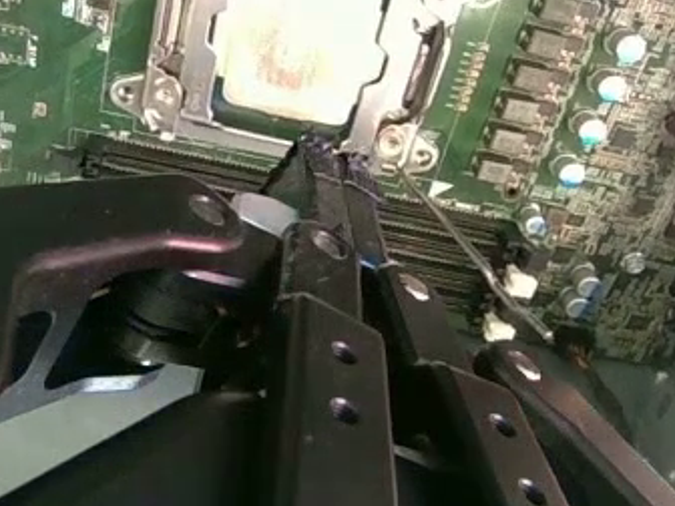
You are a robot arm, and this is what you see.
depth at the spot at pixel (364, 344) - 9.7cm
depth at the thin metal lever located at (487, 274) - 26.7cm
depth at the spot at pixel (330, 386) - 8.5cm
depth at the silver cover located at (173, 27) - 22.0cm
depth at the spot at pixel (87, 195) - 9.7cm
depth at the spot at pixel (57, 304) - 8.8cm
